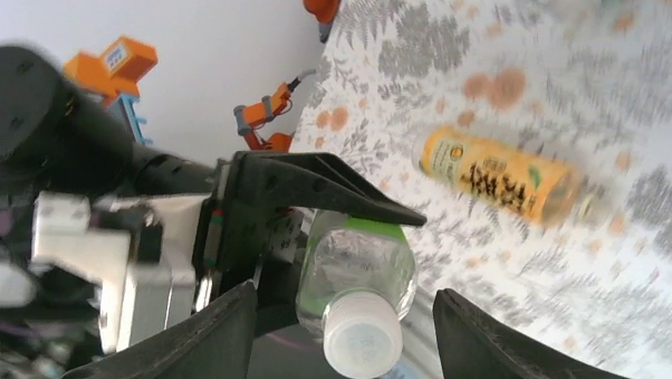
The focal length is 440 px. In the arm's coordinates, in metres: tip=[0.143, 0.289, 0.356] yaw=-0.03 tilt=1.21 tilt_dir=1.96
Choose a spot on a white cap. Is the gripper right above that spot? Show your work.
White cap: at (363, 330)
Going straight down, the gripper lands at: (636, 305)
Gap right in the image ~ -0.015 m
Gap up in the image ~ -0.012 m
Image right, in the arm's axes = (cos(yaw), sin(yaw)) = (cos(-0.03), sin(-0.03)) = (1.000, -0.030)
Image up, in the arm's axes = (-sin(yaw), cos(yaw)) = (0.030, 1.000)
Move = gap right * image right + gap up * image up = -0.015 * (1.000, -0.030) + (-0.012) * (0.030, 1.000) = (-0.015, -0.012) m
Goal = tip + move = (0.143, 0.289) + (-0.015, -0.012) = (0.128, 0.277) m
Length of the move = sqrt((-0.015)**2 + (-0.012)**2) = 0.019 m
Lined up (within 0.02 m)? 0.019 < 0.02, so yes
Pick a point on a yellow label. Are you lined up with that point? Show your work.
Yellow label: at (515, 179)
Going straight down, the gripper lands at: (636, 305)
Gap right in the image ~ -0.074 m
Gap up in the image ~ 0.116 m
Image right, in the arm's axes = (cos(yaw), sin(yaw)) = (cos(-0.03), sin(-0.03)) = (1.000, -0.030)
Image up, in the arm's axes = (-sin(yaw), cos(yaw)) = (0.030, 1.000)
Move = gap right * image right + gap up * image up = -0.074 * (1.000, -0.030) + 0.116 * (0.030, 1.000) = (-0.071, 0.118) m
Goal = tip + move = (0.143, 0.289) + (-0.071, 0.118) = (0.072, 0.407) m
Length of the move = sqrt((-0.071)**2 + 0.118**2) = 0.138 m
Lined up (within 0.02 m)? 0.138 >= 0.02, so no
